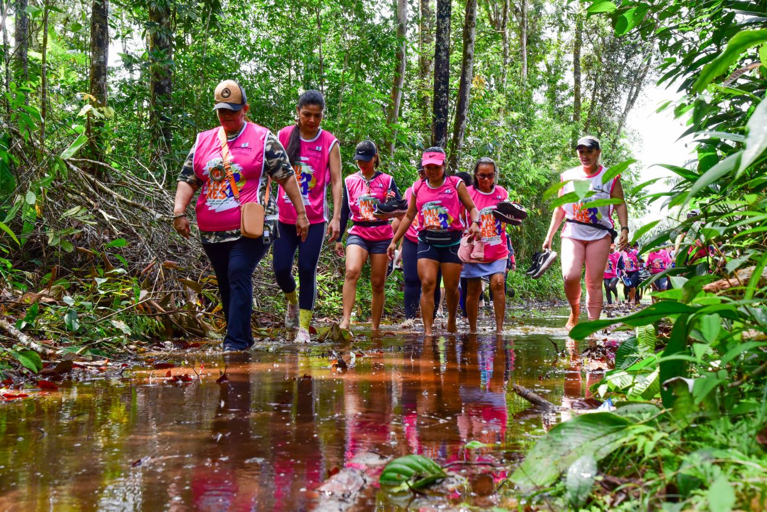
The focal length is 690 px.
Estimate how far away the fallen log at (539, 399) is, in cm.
323.4
